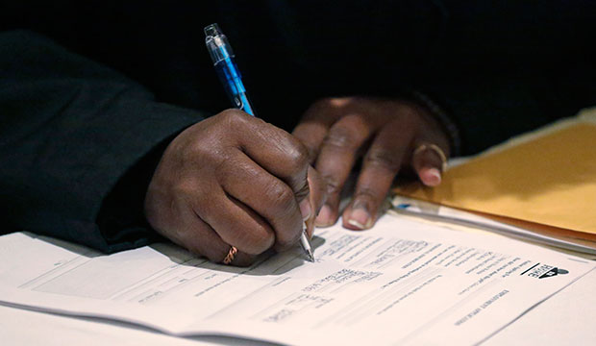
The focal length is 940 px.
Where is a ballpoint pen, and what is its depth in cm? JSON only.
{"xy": [235, 86], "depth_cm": 50.3}
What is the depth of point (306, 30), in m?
0.641
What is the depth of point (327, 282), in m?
0.446
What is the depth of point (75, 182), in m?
0.488
